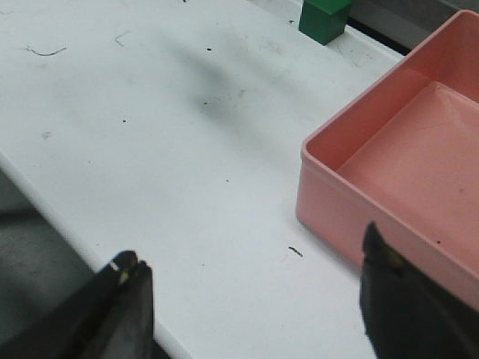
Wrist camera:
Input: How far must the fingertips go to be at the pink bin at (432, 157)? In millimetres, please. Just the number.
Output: 442
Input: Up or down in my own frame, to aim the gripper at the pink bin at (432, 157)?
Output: down
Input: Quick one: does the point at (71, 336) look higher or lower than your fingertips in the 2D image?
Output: lower
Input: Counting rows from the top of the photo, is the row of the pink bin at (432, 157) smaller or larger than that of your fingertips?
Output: smaller
